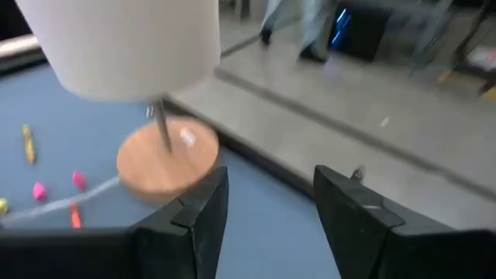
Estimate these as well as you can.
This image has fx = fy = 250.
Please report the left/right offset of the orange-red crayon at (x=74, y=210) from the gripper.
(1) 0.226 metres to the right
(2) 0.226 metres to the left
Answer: 2
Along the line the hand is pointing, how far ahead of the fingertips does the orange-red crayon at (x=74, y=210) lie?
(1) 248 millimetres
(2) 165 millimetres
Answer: 2
